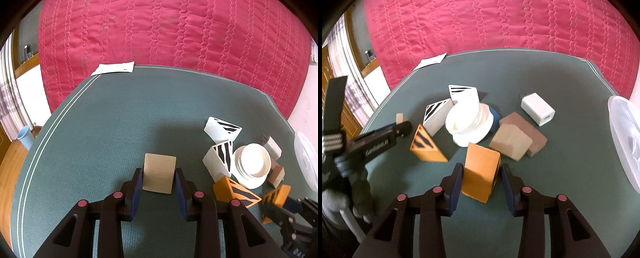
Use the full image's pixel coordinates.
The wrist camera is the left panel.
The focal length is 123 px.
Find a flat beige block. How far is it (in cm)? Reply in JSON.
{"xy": [160, 170], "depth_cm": 11.4}
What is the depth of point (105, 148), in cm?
15.4
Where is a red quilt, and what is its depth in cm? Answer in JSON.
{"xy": [169, 36], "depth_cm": 34.1}
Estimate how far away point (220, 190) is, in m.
0.110
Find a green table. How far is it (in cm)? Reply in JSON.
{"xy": [111, 127], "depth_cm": 18.1}
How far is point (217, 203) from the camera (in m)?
0.071
